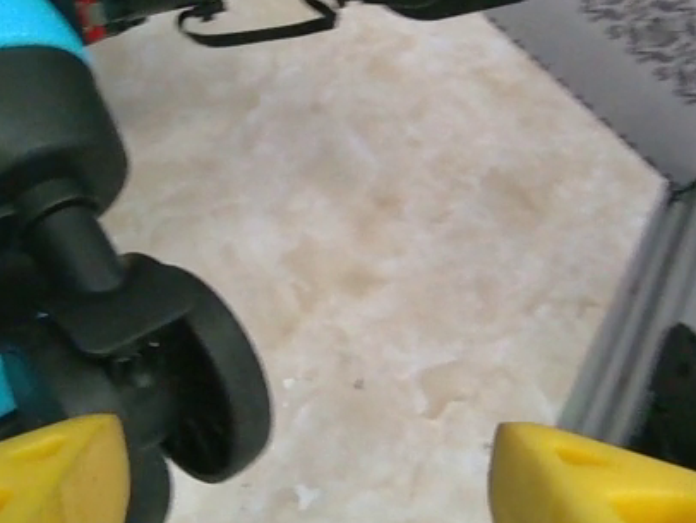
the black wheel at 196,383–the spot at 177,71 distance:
0.329 meters
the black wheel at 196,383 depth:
0.156 meters
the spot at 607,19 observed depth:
0.635 meters
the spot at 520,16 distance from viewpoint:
0.676 meters
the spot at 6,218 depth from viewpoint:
0.148 meters
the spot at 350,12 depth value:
0.546 meters
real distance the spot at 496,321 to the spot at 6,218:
0.362 meters
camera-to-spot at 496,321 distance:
0.461 meters
